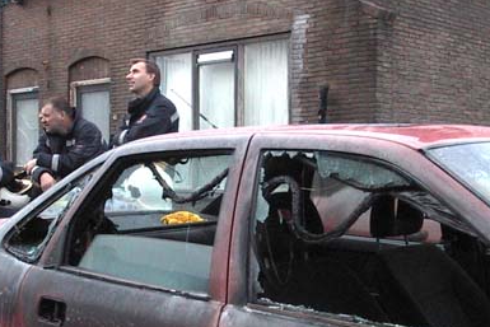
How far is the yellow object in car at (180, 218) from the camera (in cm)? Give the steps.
Edge pixels: (160, 220), (203, 217)
Physical size ≈ 19.8 cm
Size in the image = sqrt((203 - 160)^2 + (220 - 217)^2) = 43 px
Focal length ≈ 790 px
Distance = focal length * physical size / size in the image = 790 * 19.8 / 43 = 363.8 cm
